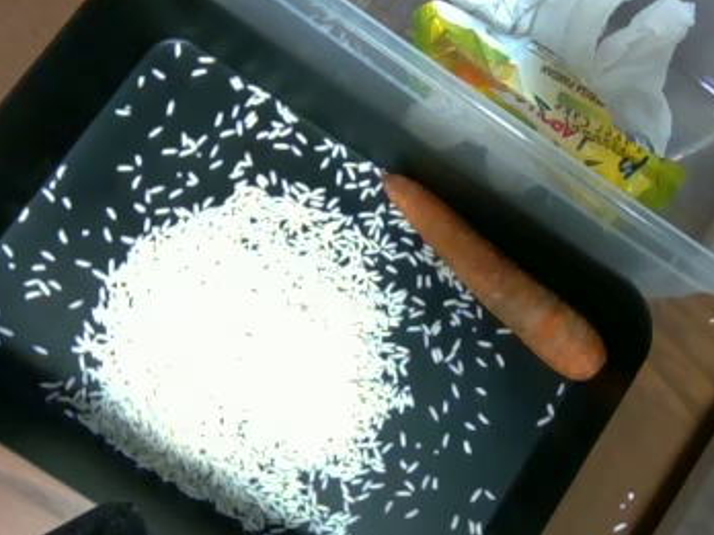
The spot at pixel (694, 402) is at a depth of twelve inches.
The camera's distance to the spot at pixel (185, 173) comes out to thirteen inches.
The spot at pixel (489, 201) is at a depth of eleven inches.
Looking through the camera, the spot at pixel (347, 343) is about twelve inches away.
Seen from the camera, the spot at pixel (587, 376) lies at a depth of eleven inches.
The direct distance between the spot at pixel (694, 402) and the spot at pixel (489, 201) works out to six inches.
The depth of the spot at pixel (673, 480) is twelve inches.
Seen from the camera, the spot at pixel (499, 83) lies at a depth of eleven inches.
